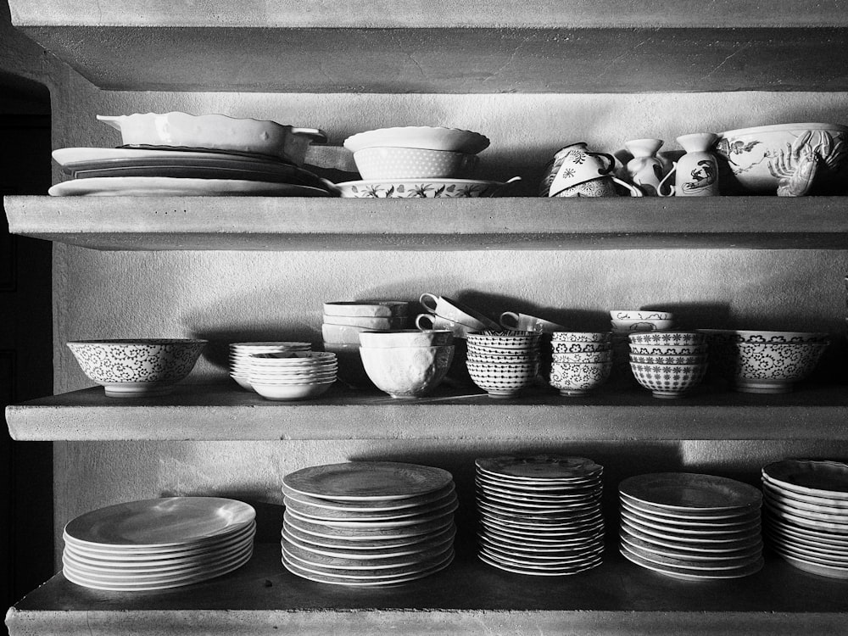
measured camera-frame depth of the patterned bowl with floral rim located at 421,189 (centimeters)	143.6
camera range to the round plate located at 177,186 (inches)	54.7
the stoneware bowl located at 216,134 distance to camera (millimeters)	1416
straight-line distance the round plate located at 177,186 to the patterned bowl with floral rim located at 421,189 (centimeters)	36.0
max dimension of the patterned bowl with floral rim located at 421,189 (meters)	0.253
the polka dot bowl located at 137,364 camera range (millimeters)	1436
